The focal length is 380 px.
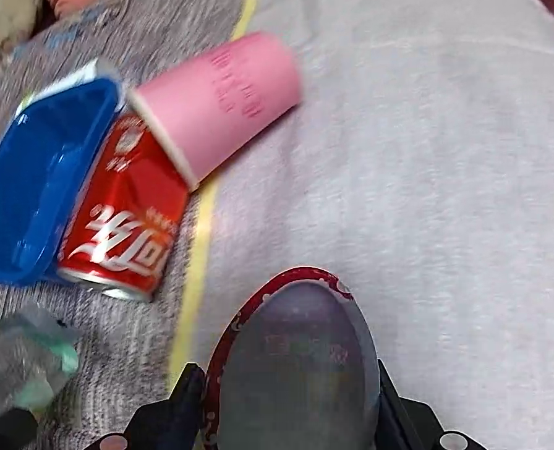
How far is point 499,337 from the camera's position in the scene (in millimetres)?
145

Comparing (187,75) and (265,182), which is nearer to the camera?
(187,75)

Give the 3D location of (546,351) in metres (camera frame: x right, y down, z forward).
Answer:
(0.124, 0.053, 0.135)

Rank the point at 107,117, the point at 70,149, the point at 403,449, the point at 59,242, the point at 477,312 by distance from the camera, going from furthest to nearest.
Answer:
the point at 70,149 → the point at 107,117 → the point at 59,242 → the point at 477,312 → the point at 403,449

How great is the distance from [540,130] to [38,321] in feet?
0.986

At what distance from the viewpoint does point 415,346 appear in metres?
0.154

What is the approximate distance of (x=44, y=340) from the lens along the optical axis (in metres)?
0.153

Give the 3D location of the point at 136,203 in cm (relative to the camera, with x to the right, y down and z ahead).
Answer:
(-7.0, -1.2, 18.1)

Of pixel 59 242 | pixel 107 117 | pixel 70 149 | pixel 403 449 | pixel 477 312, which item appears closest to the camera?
pixel 403 449

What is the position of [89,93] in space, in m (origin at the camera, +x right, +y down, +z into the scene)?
(-0.128, -0.095, 0.231)

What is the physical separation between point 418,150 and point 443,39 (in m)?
0.108

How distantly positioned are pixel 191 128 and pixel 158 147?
0.067 feet

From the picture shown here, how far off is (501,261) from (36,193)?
1.070 feet

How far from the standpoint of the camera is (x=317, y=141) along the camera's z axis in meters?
0.216

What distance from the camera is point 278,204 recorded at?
20.5 centimetres

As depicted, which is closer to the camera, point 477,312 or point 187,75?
point 477,312

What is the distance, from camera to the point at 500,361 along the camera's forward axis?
0.459 feet

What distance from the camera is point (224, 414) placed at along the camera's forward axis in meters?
0.098

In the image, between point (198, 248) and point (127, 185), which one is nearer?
point (127, 185)

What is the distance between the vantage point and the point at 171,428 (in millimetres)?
78

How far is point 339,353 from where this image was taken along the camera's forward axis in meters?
0.098

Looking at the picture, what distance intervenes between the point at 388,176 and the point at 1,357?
21.7 cm

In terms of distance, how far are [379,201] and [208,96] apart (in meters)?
0.102
